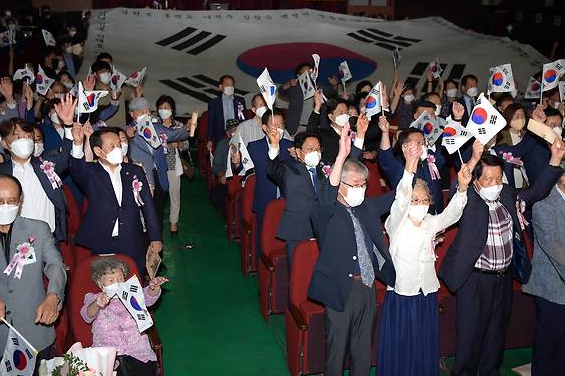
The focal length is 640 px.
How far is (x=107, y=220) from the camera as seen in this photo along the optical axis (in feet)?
15.6

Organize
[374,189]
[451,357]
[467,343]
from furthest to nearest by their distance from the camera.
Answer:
[374,189], [451,357], [467,343]

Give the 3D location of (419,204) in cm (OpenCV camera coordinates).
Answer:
(85, 10, 394)

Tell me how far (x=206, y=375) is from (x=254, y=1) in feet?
79.1

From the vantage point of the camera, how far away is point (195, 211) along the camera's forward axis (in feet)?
28.2

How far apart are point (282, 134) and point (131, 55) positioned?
6910 mm

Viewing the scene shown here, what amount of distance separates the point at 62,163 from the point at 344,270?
2.46 m

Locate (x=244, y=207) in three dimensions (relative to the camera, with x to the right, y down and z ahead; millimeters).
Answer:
(-375, 193, 6302)

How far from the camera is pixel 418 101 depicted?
8322mm

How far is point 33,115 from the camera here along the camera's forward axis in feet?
25.8

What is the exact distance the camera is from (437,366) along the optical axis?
433 cm

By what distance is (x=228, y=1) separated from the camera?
27.0 meters

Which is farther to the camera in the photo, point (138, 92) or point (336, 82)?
point (336, 82)

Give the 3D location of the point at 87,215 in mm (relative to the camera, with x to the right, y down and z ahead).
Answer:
(-1455, 206, 4793)

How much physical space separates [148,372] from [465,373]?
218cm

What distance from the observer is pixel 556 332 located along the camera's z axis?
438 cm

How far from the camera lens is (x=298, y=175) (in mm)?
4953

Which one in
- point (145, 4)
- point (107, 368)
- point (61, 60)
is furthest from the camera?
point (145, 4)

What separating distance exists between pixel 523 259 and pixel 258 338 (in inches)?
89.3

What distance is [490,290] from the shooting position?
13.8 feet

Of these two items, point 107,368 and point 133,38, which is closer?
point 107,368

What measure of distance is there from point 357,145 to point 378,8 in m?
23.4

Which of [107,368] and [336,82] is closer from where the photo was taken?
[107,368]
